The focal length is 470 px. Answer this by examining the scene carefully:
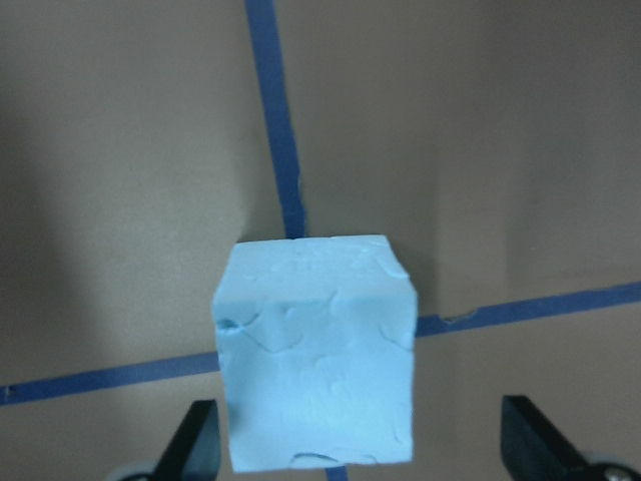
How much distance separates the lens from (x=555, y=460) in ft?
0.363

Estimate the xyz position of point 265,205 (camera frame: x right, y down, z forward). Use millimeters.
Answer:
(-23, -14, 185)

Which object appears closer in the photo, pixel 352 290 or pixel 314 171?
pixel 352 290

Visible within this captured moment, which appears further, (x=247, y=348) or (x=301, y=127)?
(x=301, y=127)

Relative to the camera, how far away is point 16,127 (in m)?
0.173

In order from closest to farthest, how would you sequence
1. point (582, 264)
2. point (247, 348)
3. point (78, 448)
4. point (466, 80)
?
point (247, 348) → point (466, 80) → point (582, 264) → point (78, 448)

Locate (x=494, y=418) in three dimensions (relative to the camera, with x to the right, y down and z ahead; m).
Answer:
(0.081, 0.084, 0.220)

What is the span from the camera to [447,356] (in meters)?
0.209

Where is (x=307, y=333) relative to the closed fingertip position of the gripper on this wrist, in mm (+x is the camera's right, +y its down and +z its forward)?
(-16, -31, -24)

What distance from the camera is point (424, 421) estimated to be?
21.9 cm

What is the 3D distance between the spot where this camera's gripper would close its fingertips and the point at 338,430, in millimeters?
16

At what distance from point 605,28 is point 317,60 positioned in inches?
4.15

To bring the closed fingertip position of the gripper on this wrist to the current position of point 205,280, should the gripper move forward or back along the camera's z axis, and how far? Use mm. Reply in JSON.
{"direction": "forward", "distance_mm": 34}

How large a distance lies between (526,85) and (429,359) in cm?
12.0

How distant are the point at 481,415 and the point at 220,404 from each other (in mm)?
121

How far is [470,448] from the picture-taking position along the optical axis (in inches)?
8.86

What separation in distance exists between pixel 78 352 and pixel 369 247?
0.443ft

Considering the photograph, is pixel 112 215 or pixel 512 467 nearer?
pixel 512 467

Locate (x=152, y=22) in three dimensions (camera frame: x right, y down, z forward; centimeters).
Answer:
(-6.0, -7.7, 16.4)

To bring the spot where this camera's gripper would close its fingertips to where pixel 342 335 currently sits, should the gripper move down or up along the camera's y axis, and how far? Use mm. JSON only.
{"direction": "up", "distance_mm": 30}

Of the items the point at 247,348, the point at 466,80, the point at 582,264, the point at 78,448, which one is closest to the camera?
the point at 247,348

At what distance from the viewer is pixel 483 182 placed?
185 millimetres

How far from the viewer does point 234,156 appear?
179 millimetres

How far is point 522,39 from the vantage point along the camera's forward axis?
169mm

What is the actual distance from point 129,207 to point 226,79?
63 millimetres

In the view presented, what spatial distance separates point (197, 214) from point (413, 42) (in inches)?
4.10

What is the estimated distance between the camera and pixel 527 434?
0.414 feet
